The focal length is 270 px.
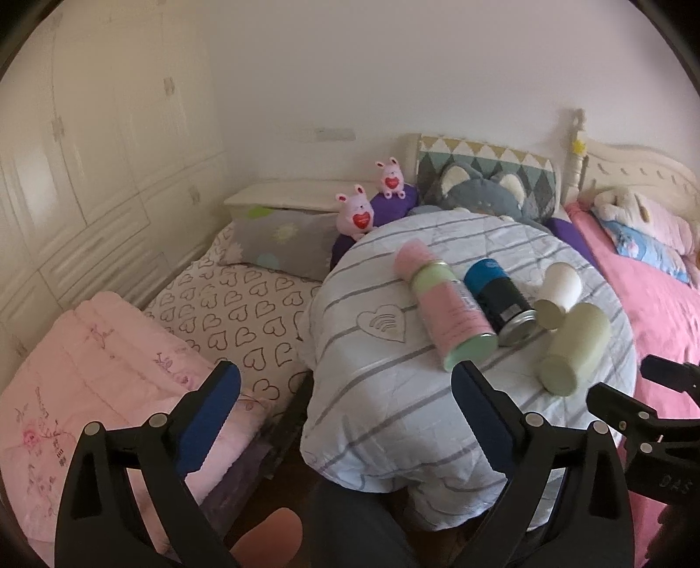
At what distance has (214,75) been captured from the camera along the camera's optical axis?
1.332 m

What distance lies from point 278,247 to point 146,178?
1058 mm

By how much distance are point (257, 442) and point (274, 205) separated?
1.179 meters

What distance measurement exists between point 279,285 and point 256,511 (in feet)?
2.929

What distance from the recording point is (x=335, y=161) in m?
1.496

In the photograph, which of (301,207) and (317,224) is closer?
(317,224)

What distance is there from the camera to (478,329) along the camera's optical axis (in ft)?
0.797

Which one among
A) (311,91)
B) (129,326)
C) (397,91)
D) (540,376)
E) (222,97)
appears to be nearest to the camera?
(540,376)

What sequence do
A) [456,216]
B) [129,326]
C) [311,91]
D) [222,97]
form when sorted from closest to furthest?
[456,216]
[129,326]
[311,91]
[222,97]

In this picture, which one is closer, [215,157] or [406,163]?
[406,163]

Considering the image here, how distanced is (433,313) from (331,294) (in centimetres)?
16.4

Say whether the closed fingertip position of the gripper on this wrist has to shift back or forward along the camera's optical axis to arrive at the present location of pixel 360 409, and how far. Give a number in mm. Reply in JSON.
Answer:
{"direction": "forward", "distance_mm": 144}

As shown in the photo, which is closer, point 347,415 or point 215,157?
point 347,415

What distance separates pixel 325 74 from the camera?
3.771ft

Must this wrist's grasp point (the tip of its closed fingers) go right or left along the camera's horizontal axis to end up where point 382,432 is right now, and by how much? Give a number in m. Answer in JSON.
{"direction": "right", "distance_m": 0.041}

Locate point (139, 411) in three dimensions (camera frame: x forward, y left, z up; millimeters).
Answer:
(418, 447, -271)

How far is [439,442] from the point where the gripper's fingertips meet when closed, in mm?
176

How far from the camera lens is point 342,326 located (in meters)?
0.347

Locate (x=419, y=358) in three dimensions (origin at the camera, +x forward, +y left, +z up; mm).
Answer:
(296, -87, -81)

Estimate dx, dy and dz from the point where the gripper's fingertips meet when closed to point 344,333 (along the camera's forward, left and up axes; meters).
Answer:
(0.209, -0.001, -0.023)

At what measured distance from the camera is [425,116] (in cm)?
110.7

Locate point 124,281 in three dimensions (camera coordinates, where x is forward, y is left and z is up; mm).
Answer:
(1252, 1345, 38)

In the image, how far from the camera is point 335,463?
30.9 cm

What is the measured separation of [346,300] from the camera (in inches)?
15.03

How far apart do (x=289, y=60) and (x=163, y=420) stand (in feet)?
5.822

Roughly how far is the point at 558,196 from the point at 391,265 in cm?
105.0

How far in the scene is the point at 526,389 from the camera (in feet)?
0.789
